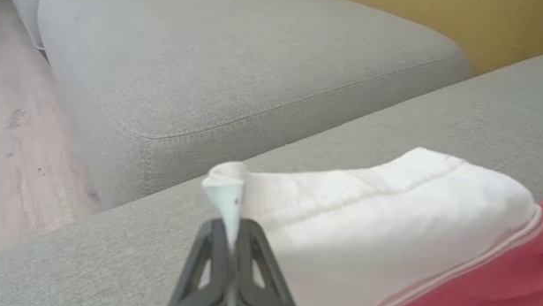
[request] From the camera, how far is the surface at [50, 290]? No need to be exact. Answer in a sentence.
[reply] From where the picture was taken, the surface at [50, 290] is about 25 cm away.
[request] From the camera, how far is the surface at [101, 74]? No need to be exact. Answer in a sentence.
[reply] From where the picture was taken, the surface at [101, 74] is about 63 cm away.
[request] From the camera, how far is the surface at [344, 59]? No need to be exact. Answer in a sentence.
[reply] From where the picture was taken, the surface at [344, 59] is about 61 cm away.
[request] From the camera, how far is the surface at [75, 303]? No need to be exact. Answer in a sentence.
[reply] From where the picture was taken, the surface at [75, 303] is about 23 cm away.
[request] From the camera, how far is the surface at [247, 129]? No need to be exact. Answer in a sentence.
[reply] From where the picture was taken, the surface at [247, 129] is about 52 cm away.
